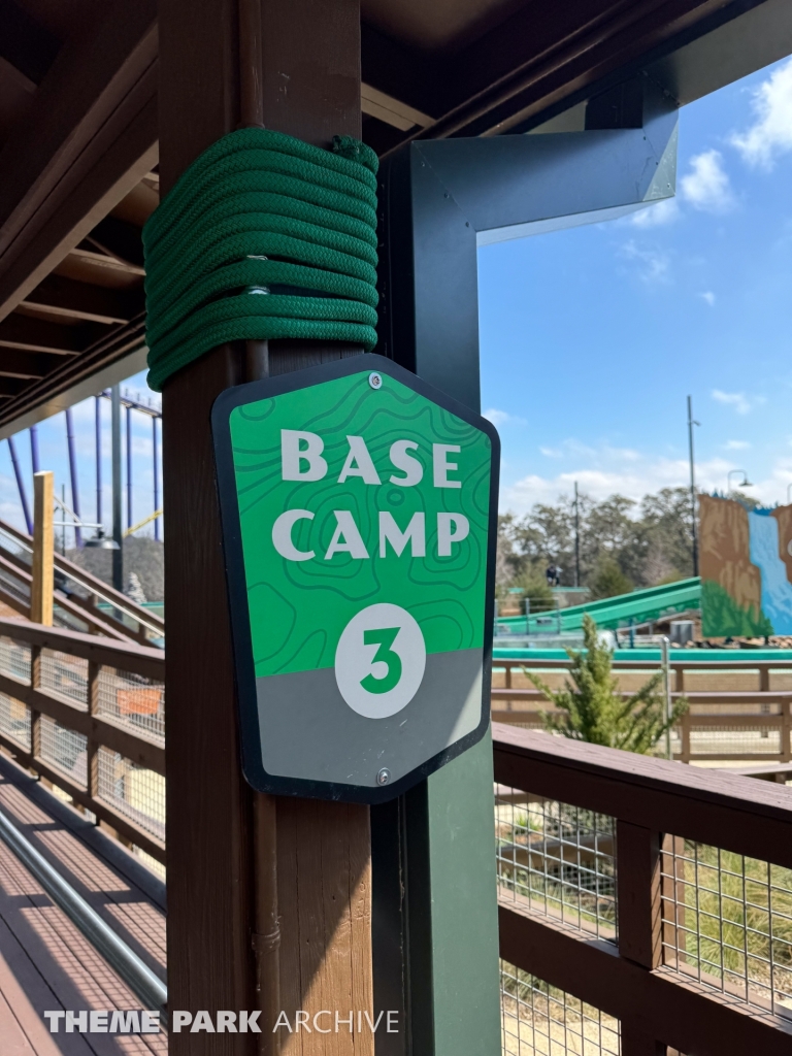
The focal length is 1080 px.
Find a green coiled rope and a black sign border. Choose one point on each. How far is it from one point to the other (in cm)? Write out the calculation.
Green coiled rope: at (263, 248), depth ≈ 108.2 cm
Black sign border: at (239, 581), depth ≈ 105.5 cm
Difference across the image ≈ 33.3 cm
Depth difference = 108.2 − 105.5 = 2.7 cm
Straight-line distance = √(difference across the image² + depth difference²) = √(33.3² + 2.7²) = 33.4 cm
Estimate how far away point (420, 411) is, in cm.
119.7
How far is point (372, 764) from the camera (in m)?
1.137
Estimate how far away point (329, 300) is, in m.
1.137
